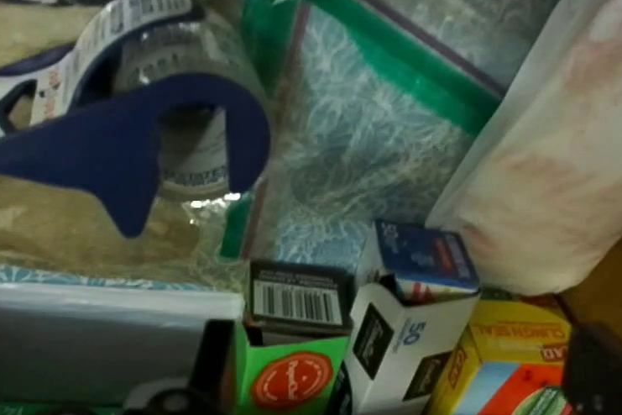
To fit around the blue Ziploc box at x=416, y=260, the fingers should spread 5.0 cm.
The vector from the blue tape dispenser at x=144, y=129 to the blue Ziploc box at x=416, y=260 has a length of 13.2 cm.
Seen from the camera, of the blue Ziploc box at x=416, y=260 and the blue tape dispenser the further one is the blue Ziploc box.
